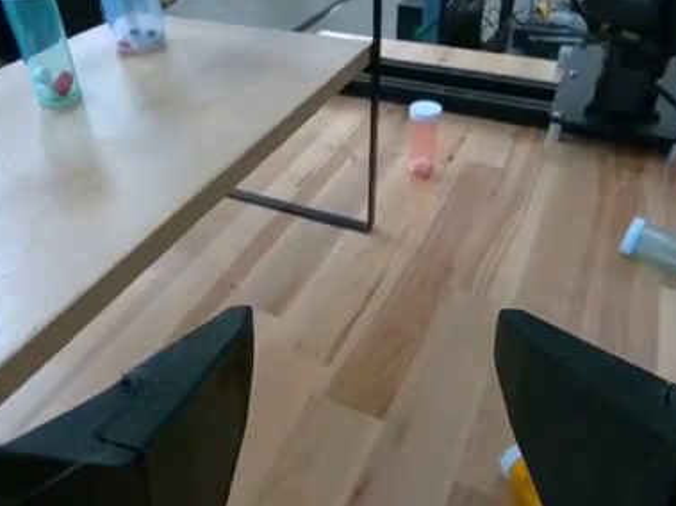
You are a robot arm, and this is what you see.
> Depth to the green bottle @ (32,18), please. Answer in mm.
275 mm from the camera.
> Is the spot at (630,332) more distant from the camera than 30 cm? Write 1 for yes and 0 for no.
1
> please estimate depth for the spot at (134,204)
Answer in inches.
Depth: 9.2 in.
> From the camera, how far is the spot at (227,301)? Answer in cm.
Somewhere near 39.7 cm.
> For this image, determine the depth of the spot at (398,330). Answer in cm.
About 37.2 cm.
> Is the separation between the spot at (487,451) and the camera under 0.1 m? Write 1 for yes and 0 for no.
0
